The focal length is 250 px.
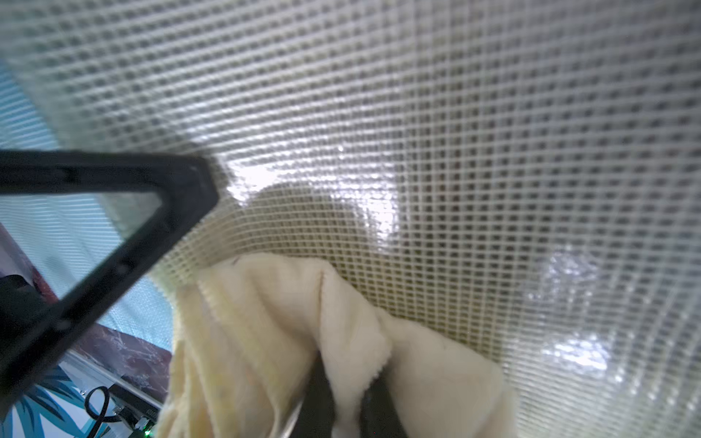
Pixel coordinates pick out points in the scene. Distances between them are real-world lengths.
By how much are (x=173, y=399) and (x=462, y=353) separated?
0.333 ft

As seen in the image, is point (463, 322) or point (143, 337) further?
point (143, 337)

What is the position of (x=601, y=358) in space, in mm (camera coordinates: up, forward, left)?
(-38, 71, -75)

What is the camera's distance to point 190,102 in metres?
0.068

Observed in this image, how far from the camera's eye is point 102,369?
0.321m

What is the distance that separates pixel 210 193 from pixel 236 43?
42mm

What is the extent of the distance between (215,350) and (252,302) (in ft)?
0.057

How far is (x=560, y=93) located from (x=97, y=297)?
119 millimetres

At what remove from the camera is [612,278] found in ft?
0.200

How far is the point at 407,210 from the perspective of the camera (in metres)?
0.071

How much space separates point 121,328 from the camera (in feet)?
0.718

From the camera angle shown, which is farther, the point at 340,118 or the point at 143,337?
the point at 143,337

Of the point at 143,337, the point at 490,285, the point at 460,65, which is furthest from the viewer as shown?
the point at 143,337

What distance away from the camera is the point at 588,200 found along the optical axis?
5.6cm

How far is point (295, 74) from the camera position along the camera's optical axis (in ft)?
0.200

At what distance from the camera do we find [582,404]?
0.081 meters

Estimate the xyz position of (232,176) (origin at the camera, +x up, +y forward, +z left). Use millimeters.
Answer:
(12, 78, 36)
